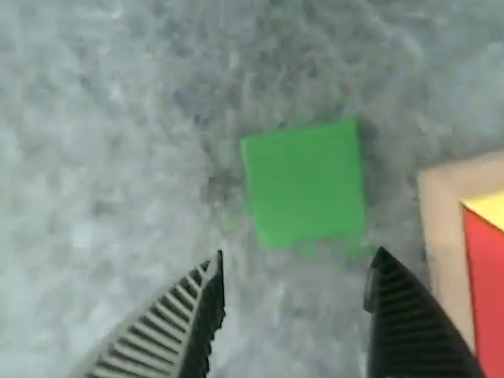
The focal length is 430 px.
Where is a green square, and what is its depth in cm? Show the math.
Pixel: (303, 182)
Opposite edges: (248, 194), (362, 176)
Size in the image = sqrt((362 - 248)^2 + (194 - 176)^2) = 115 px
True size ≈ 3.5 cm
Depth = focal length * true size / size in the image = 430 * 3.5 / 115 = 13.1 cm
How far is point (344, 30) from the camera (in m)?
0.127
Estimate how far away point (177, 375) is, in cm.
8.2
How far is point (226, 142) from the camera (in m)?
0.136
